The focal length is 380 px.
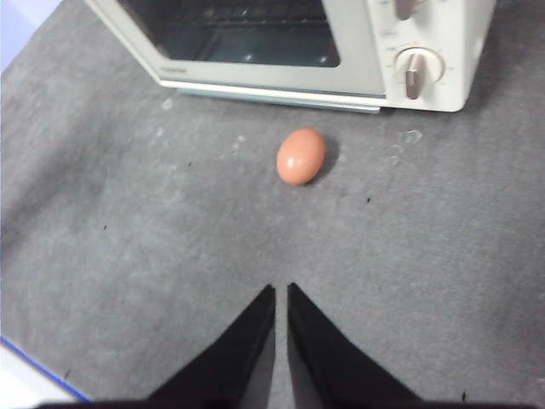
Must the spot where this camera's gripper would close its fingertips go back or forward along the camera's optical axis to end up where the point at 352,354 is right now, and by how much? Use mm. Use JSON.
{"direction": "back", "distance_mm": 44}

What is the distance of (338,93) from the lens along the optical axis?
371mm

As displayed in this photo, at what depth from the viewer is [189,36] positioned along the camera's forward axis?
0.488 m

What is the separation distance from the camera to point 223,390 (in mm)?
68

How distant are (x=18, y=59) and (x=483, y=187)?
0.853 metres

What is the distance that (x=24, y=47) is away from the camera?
77.1 centimetres

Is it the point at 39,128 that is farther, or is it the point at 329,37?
the point at 39,128

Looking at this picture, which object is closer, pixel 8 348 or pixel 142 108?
pixel 8 348

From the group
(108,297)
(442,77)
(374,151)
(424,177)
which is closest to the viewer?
(442,77)

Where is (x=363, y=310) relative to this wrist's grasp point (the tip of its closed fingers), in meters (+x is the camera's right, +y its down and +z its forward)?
(0.065, 0.055, 0.181)

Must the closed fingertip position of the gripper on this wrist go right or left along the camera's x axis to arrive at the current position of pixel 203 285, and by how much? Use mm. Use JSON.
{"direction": "left", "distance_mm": 74}

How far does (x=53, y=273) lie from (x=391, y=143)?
1.313 ft

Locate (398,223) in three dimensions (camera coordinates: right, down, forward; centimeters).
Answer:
(10.1, 1.7, 32.7)

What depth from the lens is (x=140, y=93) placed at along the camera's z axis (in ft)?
1.813

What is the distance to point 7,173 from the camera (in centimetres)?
57.6

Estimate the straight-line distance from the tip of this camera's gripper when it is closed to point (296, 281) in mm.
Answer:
216

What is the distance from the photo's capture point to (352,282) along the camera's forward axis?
31.8 centimetres

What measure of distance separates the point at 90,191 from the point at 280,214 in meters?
0.268

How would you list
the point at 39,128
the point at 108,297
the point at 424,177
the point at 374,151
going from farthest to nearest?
the point at 39,128, the point at 108,297, the point at 374,151, the point at 424,177

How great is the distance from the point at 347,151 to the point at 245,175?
11.0 centimetres

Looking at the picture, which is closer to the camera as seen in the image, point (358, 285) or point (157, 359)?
point (358, 285)

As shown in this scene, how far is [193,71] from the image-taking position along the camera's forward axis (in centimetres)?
44.4

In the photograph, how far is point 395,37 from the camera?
0.282 metres

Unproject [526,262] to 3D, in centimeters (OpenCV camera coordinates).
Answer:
(17.9, 4.3, 28.0)

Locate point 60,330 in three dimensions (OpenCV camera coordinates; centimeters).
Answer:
(-22.8, 13.2, 40.2)

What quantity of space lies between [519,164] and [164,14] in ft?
1.319

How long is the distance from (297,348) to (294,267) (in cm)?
24.8
